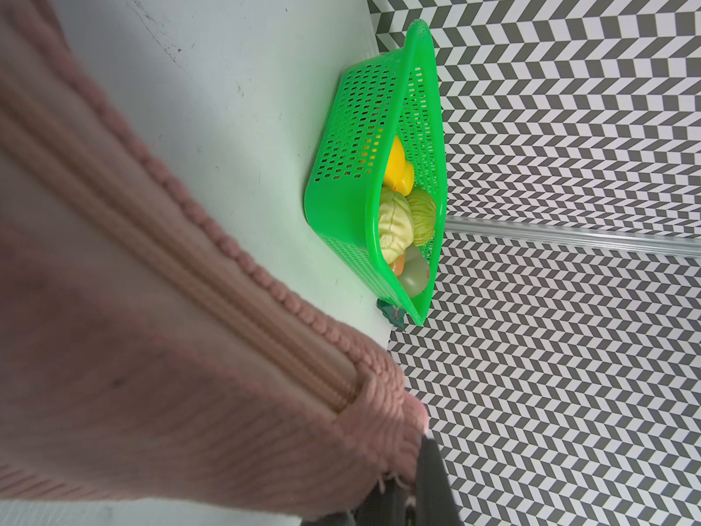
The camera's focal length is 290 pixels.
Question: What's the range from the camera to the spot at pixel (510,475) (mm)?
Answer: 588

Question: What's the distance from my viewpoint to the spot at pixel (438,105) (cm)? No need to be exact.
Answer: 38

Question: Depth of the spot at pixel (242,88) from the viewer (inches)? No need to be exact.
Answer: 9

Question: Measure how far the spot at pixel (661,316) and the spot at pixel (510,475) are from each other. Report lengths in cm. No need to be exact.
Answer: 48

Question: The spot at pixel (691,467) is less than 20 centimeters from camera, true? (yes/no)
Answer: No

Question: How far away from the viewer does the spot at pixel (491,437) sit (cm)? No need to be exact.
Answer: 63

